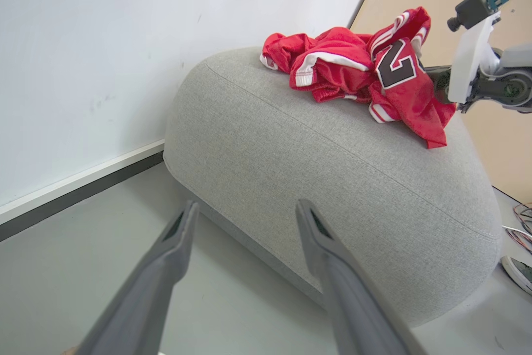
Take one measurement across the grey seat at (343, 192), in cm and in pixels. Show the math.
Real size ≈ 52.9 cm
Endpoints: (165, 135), (501, 244)
Size in pixels = √((501 − 165)² + (244 − 135)²) = 353 px
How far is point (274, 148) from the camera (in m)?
0.34
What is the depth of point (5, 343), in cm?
30.5
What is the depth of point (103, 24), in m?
0.35
